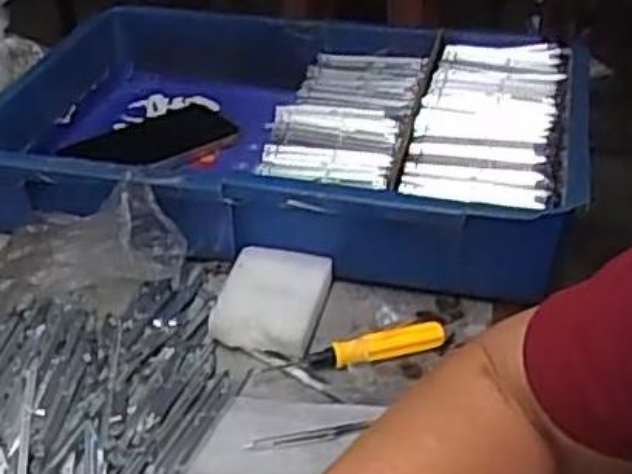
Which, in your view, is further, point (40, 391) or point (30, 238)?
point (30, 238)

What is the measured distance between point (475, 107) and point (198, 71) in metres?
0.276

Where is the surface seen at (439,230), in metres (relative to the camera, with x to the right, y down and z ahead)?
(0.073, -0.004, 0.527)

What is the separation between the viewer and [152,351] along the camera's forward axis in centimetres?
50.2

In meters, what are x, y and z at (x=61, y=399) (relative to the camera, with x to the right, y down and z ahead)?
(-0.136, 0.086, 0.465)

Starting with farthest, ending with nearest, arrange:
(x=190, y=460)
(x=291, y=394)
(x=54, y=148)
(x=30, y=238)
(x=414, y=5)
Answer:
1. (x=414, y=5)
2. (x=54, y=148)
3. (x=30, y=238)
4. (x=291, y=394)
5. (x=190, y=460)

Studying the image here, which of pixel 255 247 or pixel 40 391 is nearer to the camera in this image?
pixel 40 391

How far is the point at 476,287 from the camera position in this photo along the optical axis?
55.4 centimetres

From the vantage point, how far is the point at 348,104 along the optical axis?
677mm

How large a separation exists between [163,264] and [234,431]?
12.9cm

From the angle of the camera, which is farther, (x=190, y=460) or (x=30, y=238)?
(x=30, y=238)

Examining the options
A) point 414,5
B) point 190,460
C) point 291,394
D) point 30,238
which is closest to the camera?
point 190,460

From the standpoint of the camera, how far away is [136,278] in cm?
54.3

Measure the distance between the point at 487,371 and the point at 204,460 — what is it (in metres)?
0.165

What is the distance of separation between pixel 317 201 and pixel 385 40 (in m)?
0.242

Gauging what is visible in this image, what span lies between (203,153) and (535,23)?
4.134 ft

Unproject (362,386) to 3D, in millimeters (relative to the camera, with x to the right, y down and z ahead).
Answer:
(26, 85, 506)

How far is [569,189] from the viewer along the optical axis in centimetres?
53.1

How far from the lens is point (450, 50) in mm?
691

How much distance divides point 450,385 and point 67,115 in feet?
1.525

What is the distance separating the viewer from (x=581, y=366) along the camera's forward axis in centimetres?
34.5

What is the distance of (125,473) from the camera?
0.444 meters

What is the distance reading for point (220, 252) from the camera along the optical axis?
590mm
